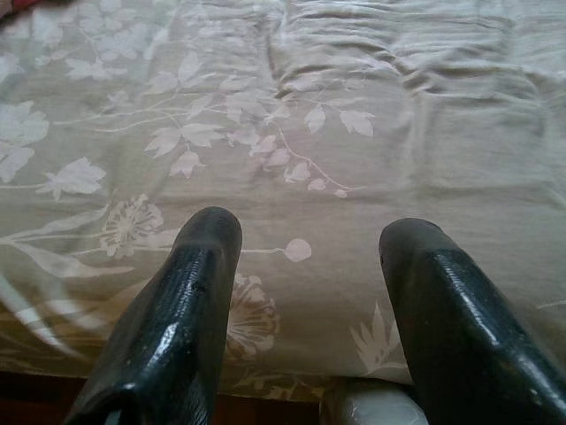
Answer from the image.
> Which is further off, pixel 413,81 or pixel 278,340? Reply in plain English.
Pixel 413,81, by depth.
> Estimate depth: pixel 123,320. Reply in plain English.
It's about 2.4 inches away.
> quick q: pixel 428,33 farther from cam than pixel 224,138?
Yes.
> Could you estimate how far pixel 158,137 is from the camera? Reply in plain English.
Pixel 158,137 sits about 13.9 inches away.
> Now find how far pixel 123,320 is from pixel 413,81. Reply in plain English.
Roughly 15.6 inches in a straight line.
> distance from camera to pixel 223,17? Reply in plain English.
17.6 inches from the camera.
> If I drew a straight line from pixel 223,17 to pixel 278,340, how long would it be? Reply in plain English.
Around 15.4 inches.
